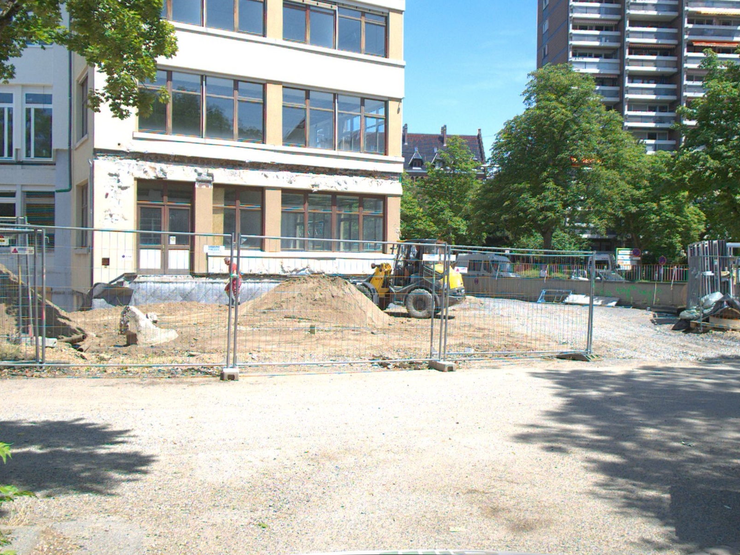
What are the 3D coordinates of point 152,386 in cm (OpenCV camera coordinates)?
(-289, 138, 1005)

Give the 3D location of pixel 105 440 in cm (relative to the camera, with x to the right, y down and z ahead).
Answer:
(-243, 143, 697)

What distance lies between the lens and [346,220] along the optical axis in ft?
110

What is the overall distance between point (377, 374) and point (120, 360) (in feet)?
14.4

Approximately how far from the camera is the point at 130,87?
13890 mm

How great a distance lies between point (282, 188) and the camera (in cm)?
3156

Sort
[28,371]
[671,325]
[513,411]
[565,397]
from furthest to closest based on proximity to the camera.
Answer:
[671,325] > [28,371] > [565,397] > [513,411]

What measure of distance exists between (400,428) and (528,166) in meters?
37.1

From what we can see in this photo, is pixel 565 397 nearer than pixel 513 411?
No

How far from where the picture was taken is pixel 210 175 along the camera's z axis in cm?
3007

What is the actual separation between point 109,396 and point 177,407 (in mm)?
1059

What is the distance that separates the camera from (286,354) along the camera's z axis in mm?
13359

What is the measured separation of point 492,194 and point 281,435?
1475 inches

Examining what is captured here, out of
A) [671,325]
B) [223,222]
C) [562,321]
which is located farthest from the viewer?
[223,222]

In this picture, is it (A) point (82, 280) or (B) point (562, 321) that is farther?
(A) point (82, 280)

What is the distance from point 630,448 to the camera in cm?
671

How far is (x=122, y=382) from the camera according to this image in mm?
10474

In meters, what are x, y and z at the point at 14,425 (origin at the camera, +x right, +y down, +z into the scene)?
(-3.53, 1.40, 7.56)

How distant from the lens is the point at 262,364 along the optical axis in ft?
36.9

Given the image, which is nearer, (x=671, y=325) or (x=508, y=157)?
(x=671, y=325)

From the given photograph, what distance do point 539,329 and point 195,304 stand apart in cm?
1096

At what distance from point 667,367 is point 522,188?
97.4 feet

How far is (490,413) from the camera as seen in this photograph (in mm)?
8548
